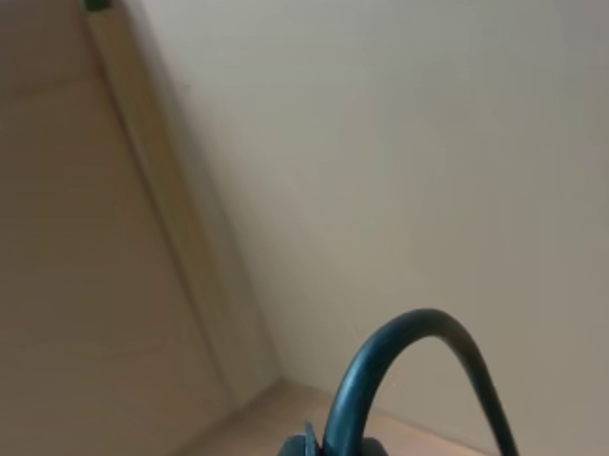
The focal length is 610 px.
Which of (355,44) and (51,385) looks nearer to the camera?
(355,44)

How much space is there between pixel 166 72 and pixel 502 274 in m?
0.615

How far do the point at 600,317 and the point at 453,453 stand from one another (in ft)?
1.127

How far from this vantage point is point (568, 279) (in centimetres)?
59.1

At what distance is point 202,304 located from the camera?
1.037 meters

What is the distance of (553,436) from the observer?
27.42 inches

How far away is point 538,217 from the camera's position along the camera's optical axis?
1.927 ft

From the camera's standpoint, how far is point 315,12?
2.256 feet

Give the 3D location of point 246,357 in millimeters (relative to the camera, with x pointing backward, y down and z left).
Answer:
(-1094, 231, 102)

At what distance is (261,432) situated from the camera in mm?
1010

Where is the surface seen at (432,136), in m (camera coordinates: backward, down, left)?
(-0.642, -0.096, -0.136)

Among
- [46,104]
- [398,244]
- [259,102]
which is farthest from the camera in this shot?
[46,104]

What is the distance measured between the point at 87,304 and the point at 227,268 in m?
0.236

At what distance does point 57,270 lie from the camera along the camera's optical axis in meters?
0.901

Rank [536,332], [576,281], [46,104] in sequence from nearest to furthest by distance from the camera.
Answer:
[576,281], [536,332], [46,104]

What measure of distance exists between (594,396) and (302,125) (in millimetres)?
467

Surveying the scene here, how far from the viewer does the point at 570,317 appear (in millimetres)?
608

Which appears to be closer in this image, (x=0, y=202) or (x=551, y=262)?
(x=551, y=262)

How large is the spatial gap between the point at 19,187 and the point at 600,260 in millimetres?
748

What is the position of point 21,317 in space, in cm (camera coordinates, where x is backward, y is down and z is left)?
(-87.4, 12.6, 39.5)

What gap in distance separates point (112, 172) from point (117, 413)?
1.226 ft

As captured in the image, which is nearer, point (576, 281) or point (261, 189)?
point (576, 281)

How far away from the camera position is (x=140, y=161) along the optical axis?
969 millimetres
